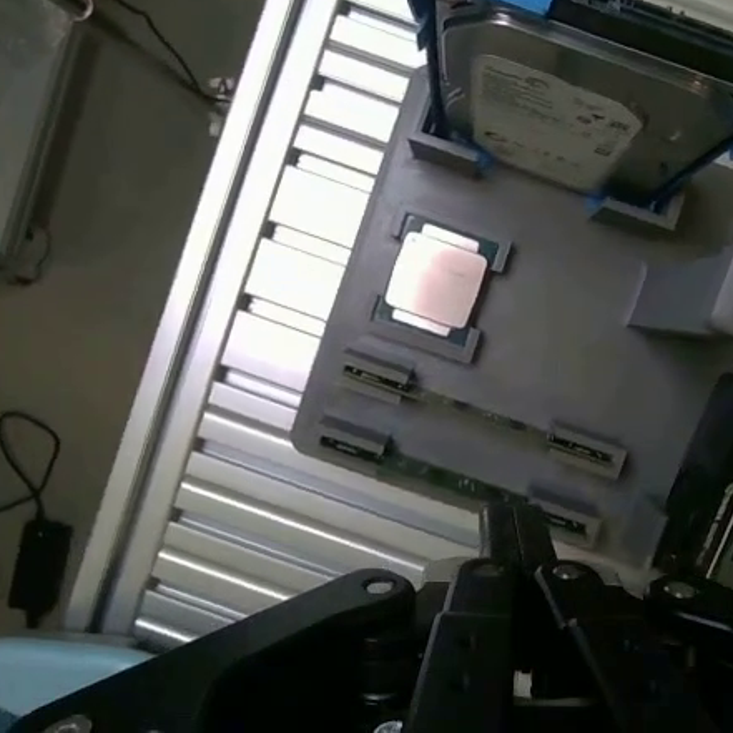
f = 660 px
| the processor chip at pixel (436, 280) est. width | 4.2cm |
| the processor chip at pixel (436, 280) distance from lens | 31.7cm |
